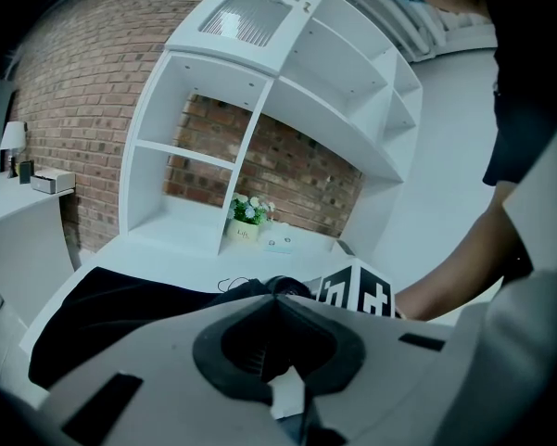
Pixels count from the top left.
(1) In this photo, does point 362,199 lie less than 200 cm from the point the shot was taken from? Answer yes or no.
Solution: yes
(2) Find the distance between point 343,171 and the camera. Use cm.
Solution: approx. 77.1 cm
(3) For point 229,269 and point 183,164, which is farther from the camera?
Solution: point 183,164
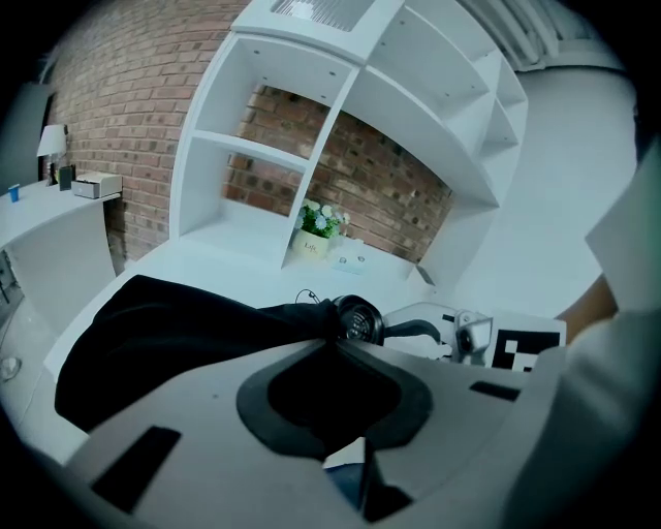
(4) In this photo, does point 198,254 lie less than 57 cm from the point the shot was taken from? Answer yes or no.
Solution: yes
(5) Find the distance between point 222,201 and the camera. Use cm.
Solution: approx. 46.6 cm
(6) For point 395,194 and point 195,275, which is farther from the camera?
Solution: point 395,194
